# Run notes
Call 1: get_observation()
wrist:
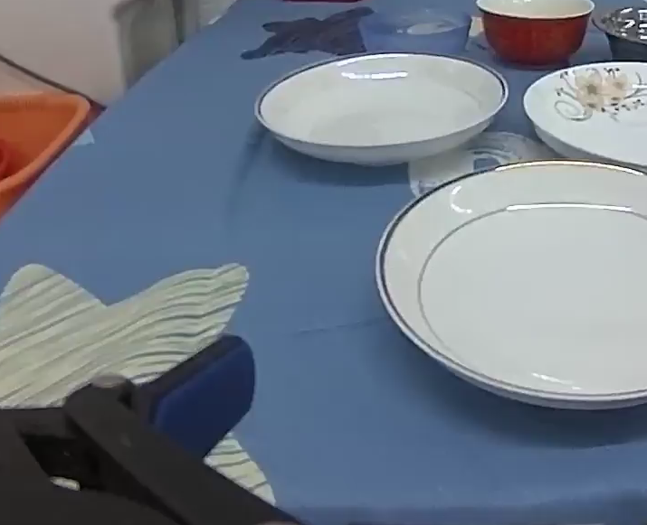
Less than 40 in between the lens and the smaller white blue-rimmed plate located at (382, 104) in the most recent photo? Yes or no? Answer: yes
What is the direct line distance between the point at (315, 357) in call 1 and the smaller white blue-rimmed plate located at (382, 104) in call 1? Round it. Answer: approximately 10 in
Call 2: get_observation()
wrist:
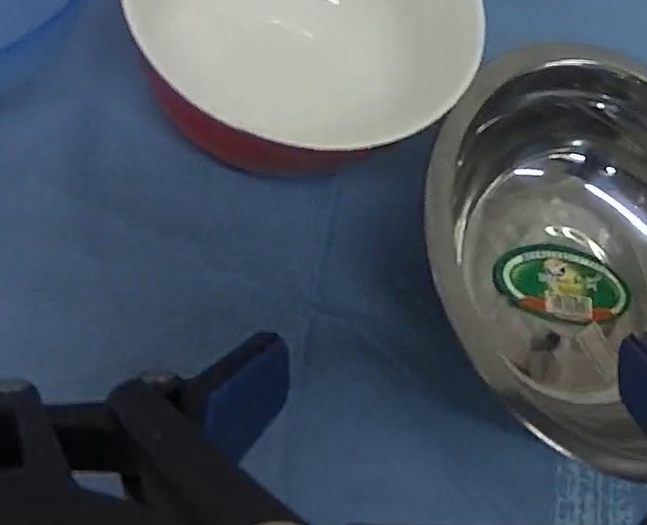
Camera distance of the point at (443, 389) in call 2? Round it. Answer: approximately 8 in
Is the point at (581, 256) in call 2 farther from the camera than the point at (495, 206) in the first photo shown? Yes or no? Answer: no
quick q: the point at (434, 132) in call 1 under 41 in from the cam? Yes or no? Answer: yes
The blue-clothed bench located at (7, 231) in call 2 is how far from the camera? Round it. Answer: approximately 7 in
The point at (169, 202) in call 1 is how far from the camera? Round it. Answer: approximately 17 in
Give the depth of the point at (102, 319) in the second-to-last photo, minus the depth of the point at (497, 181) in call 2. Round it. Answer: 4 in
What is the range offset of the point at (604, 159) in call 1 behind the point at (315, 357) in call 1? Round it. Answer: approximately 2 in
